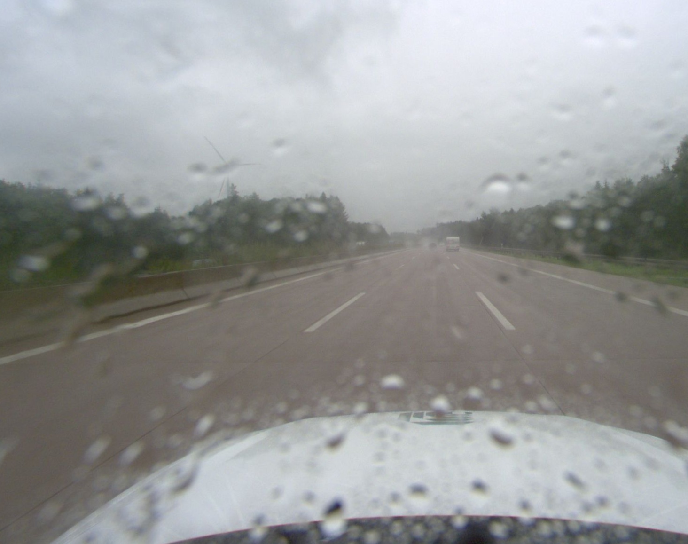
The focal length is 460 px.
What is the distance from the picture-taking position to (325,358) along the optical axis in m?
6.21

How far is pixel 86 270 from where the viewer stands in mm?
11510

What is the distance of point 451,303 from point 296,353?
5.49 meters

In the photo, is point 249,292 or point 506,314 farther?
point 249,292

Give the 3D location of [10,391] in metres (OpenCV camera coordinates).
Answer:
(-3.45, 1.23, 5.75)

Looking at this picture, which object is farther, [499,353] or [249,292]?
[249,292]

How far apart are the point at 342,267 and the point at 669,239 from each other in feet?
126

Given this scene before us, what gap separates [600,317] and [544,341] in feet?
8.63

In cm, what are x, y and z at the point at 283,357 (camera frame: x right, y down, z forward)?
(-74, 111, 649)

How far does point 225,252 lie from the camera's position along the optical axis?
68.9 ft

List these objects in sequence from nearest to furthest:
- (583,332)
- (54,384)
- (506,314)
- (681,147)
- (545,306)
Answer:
1. (54,384)
2. (583,332)
3. (506,314)
4. (545,306)
5. (681,147)

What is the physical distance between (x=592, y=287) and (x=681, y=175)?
46.9m

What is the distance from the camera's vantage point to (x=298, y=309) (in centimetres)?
1126

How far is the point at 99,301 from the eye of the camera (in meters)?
10.8

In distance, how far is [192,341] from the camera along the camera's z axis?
7891 mm

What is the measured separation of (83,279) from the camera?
36.6 ft

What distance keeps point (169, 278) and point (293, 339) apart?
662cm

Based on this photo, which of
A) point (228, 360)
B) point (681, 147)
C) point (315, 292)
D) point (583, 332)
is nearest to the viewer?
point (228, 360)

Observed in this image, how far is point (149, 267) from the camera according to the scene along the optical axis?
1327 cm

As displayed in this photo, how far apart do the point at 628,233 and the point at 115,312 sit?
211 ft

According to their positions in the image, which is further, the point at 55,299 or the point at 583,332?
the point at 55,299

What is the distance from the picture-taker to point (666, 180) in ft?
160

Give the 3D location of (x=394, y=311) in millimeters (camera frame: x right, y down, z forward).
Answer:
(1180, 864, 10102)
